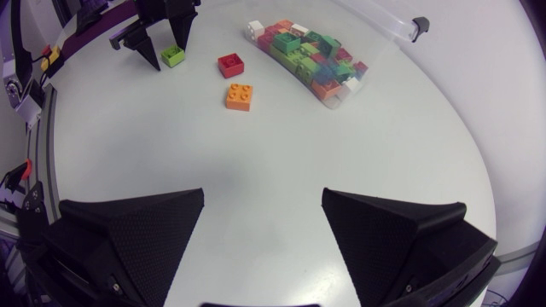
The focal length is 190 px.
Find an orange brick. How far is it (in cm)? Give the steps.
Position in the image: (240, 92)
Endpoints: (227, 95), (250, 98)
Apparent size = √((250 − 227)² + (98 − 95)²) = 23 px
Real size ≈ 3.1 cm
Distance from the camera = focal length × real size ÷ apparent size = 190 × 3.1 ÷ 23 = 25.6 cm
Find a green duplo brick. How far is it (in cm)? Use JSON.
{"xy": [287, 43], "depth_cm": 26.5}
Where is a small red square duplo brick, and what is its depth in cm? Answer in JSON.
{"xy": [230, 63], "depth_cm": 28.9}
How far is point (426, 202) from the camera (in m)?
0.231
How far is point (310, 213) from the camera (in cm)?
21.3
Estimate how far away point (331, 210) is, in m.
0.092
